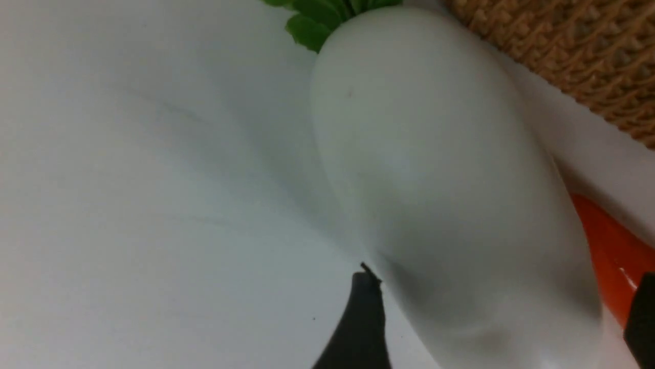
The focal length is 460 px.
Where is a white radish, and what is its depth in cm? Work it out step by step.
Location: (435, 154)
Edge pixels: (360, 241), (552, 158)
Apparent size = √((552 - 360)² + (241 - 158)²) = 209 px
Real size ≈ 5.7 cm
Distance from the camera = focal length · real size / apparent size = 460 · 5.7 / 209 = 12.5 cm
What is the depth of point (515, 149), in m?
0.12
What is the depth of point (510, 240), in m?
0.11
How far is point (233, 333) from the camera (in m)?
0.15
